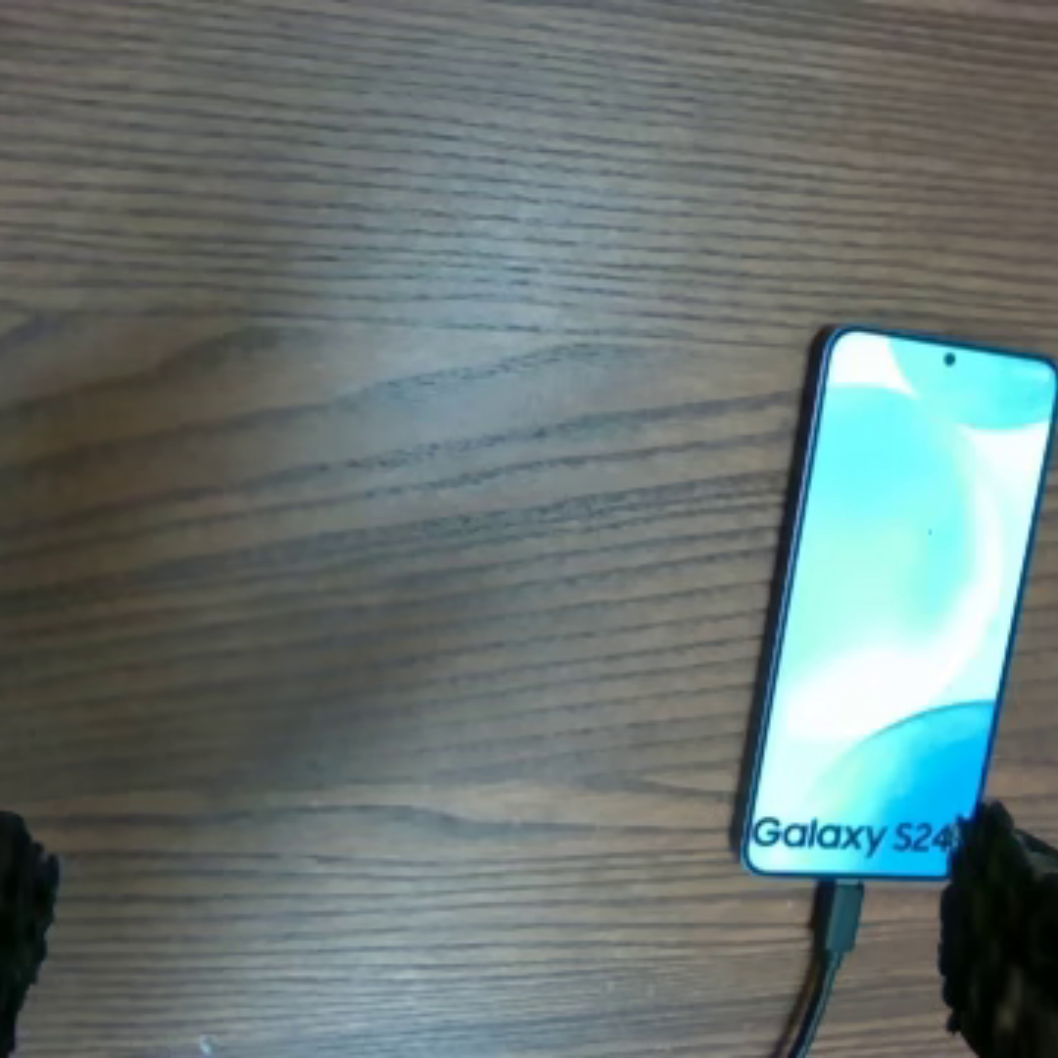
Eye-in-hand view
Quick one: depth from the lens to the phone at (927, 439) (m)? It's 0.265 m away.
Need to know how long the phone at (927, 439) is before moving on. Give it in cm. around 15.7 cm
